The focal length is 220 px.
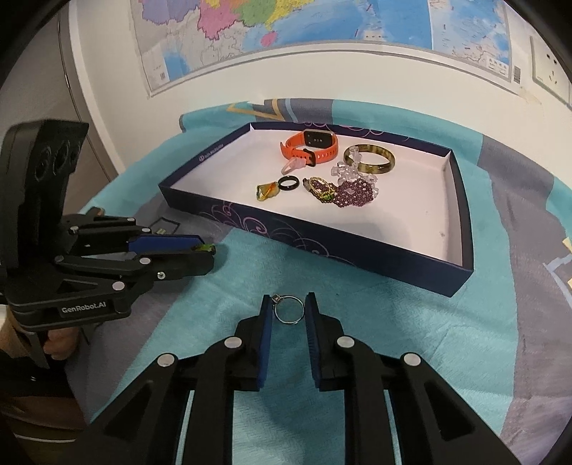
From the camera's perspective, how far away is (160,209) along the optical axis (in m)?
0.238

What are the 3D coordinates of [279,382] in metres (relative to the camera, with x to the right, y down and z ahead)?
(-0.004, 0.075, 0.106)

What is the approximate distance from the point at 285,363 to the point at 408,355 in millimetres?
71

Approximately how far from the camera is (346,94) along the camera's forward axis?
0.968ft

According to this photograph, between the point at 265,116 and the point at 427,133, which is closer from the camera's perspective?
the point at 427,133

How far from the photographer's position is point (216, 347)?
7.5 centimetres

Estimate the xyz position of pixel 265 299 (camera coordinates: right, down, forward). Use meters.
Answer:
(-0.012, 0.029, 0.118)

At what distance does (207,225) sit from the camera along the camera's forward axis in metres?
0.201

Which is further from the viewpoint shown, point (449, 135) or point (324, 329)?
point (449, 135)

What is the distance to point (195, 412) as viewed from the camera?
0.146 feet

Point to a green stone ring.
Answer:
[204, 247]

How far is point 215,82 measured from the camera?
1.264 ft

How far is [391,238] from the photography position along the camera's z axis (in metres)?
0.158

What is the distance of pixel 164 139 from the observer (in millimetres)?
639

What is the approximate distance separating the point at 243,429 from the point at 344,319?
8.9 centimetres

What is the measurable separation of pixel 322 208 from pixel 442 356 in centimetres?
15.1

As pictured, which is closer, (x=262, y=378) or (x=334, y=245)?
(x=262, y=378)

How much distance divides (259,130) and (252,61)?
0.184 metres
